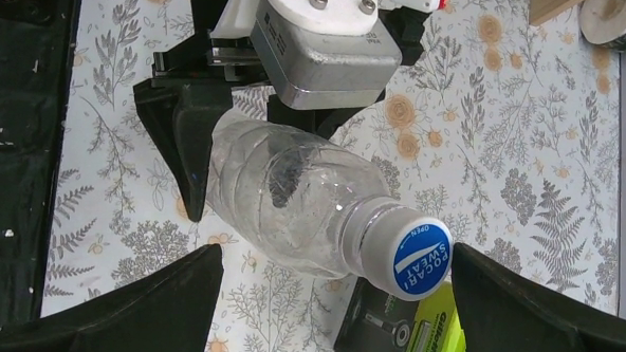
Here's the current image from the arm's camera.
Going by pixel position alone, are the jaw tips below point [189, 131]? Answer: Yes.
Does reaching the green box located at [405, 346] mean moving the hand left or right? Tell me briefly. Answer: The green box is positioned to the gripper's right.
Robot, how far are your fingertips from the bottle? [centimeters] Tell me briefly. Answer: The separation between the fingertips and the bottle measures 2.2cm.
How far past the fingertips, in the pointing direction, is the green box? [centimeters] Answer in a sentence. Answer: The forward distance from the fingertips along the gripper's axis to the green box is 4.0cm.
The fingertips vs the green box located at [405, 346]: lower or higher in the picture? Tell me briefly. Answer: In the picture, the fingertips appear higher than the green box located at [405, 346].
